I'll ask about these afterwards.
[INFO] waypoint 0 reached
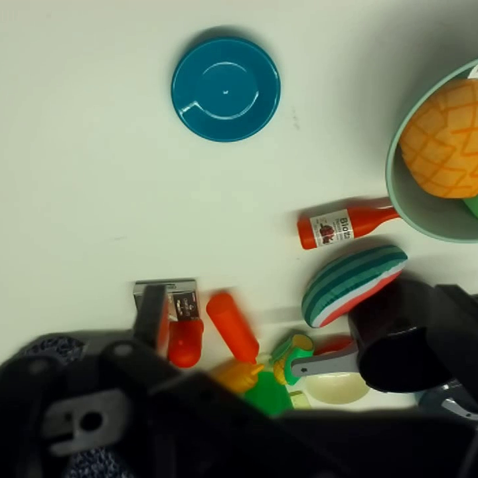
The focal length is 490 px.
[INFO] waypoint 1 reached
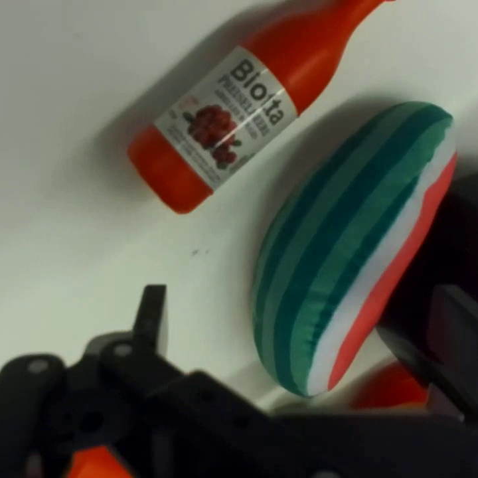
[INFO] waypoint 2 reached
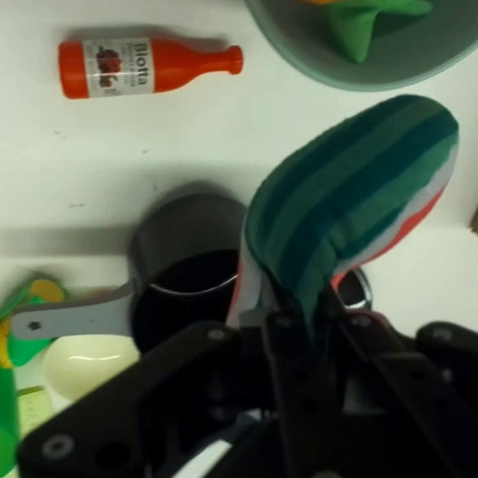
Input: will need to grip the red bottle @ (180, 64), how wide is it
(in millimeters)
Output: That'd be about 32 mm.
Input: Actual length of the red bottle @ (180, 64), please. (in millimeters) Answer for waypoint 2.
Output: 109 mm end to end.
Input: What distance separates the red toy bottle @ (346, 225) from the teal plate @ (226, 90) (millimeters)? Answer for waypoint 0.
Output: 180 mm
